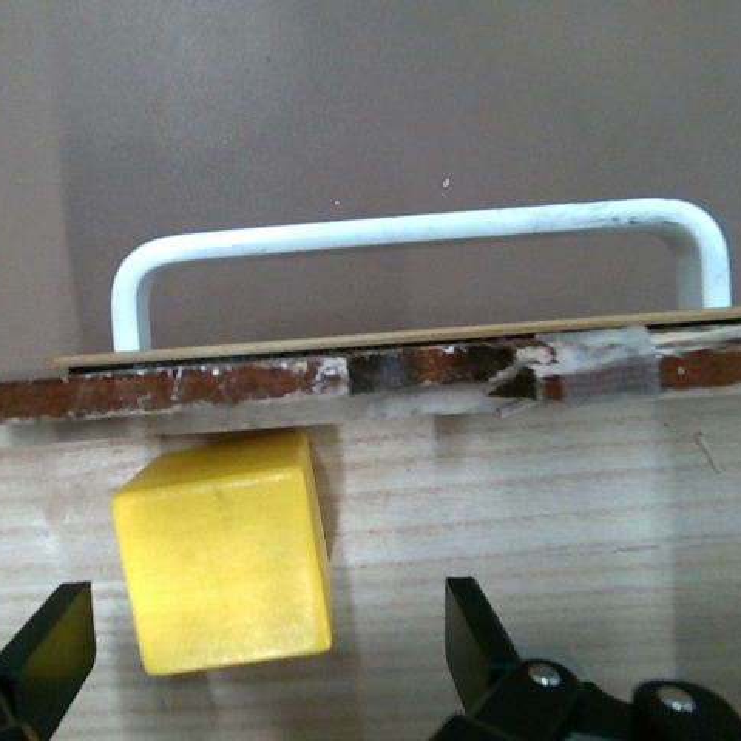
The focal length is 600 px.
gripper-frame vertical shift to the yellow block located at [218, 524] - up: 2.5 centimetres
the handle located at [678, 223] left or right of hand - right
camera range to the handle located at [678, 223] - 15.8 centimetres
lateral gap to the yellow block located at [218, 524] - left: 1.2 centimetres
gripper-frame vertical shift to the handle located at [678, 223] - up: 10.0 centimetres
